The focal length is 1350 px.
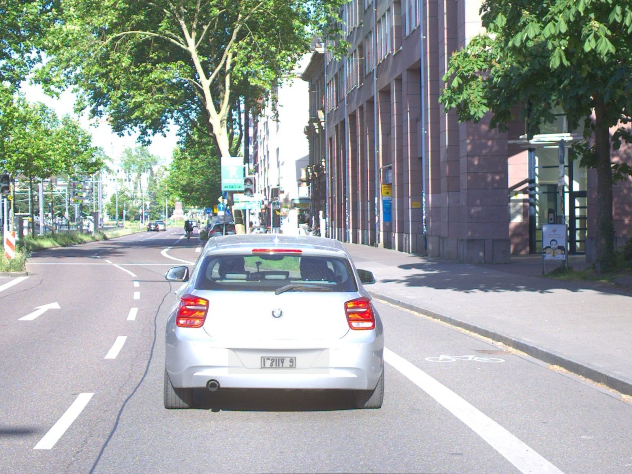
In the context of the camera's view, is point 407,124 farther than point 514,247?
Yes

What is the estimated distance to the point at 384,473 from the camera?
8.32 meters

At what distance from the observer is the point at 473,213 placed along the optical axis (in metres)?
44.6

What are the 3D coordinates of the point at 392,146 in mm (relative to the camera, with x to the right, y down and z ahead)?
(3553, -4215, 63255)

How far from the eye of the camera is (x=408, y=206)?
57755 mm

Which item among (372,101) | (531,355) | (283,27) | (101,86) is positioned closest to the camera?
(531,355)

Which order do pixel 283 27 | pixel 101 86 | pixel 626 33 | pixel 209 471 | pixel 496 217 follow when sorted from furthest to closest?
1. pixel 283 27
2. pixel 101 86
3. pixel 496 217
4. pixel 626 33
5. pixel 209 471

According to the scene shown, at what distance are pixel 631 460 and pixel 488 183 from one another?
32.3 m

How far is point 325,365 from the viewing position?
9.95 meters

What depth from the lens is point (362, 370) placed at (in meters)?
10.0

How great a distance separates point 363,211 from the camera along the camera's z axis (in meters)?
78.5

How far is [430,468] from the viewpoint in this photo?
8.57 m

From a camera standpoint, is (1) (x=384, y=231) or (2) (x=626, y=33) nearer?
(2) (x=626, y=33)

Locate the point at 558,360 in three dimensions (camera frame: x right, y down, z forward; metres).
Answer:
(2.69, 1.37, 15.00)

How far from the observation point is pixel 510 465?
869cm

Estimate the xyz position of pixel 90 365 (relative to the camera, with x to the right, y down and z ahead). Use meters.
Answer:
(-2.37, 1.35, 14.27)

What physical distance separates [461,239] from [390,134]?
19.7 meters

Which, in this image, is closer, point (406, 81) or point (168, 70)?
point (406, 81)

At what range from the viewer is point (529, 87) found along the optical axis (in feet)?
91.8

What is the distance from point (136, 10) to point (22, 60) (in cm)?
2267

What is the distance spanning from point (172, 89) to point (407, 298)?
49.7m

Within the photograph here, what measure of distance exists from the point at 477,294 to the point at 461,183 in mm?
18541

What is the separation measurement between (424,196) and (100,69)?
55.3 ft
